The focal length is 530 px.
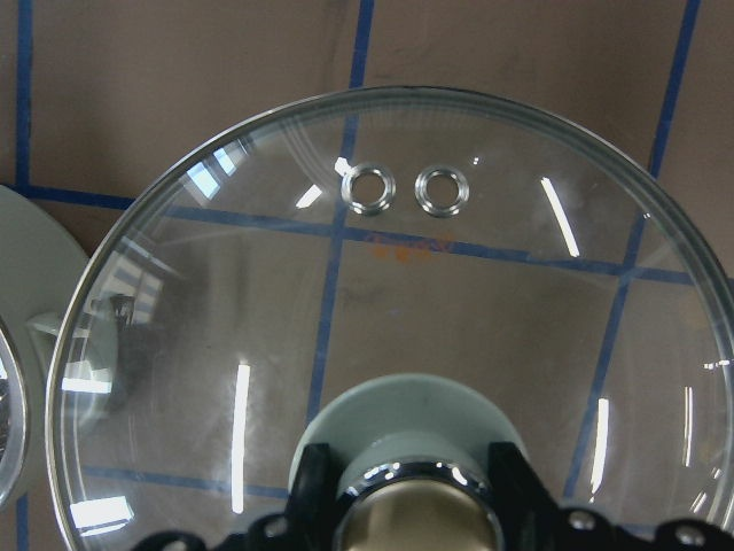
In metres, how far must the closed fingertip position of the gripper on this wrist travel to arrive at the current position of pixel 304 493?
0.044

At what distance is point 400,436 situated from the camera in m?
0.149

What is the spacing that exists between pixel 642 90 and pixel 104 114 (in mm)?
404

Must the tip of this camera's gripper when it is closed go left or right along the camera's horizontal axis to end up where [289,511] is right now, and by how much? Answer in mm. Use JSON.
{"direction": "left", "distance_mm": 29}

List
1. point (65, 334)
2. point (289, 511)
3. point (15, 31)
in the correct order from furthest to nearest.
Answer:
point (15, 31)
point (65, 334)
point (289, 511)

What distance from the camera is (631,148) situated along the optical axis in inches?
16.11

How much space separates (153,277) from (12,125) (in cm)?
29.2

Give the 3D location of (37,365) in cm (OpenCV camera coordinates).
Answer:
(-19.5, 5.4, 30.6)

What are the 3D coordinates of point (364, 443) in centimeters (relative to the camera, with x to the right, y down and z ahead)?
(-0.3, 4.9, 15.1)

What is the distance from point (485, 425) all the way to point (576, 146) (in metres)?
0.105

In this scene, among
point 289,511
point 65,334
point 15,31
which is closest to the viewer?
point 289,511

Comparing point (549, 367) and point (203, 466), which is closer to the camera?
point (203, 466)

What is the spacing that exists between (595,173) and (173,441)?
7.77 inches

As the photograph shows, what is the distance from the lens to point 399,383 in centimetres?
15.6

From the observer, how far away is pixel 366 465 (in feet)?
0.455

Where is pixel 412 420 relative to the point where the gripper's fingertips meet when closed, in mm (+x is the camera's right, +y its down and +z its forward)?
(0, -17, -6)

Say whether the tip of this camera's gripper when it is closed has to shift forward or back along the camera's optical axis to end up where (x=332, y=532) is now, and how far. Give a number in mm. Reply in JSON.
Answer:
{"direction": "back", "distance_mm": 26}

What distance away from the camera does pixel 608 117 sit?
404 mm

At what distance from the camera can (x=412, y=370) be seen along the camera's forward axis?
1.216 ft

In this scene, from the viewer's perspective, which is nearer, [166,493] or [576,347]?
[166,493]

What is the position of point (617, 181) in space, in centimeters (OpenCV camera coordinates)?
(8.9, -3.3, 19.4)

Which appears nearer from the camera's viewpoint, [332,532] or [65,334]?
[332,532]

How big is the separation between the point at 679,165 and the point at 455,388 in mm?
356

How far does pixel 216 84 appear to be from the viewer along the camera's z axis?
39.1 cm

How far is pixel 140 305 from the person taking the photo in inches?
7.87

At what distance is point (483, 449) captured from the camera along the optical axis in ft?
0.492

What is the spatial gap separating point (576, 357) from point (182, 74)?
0.356m
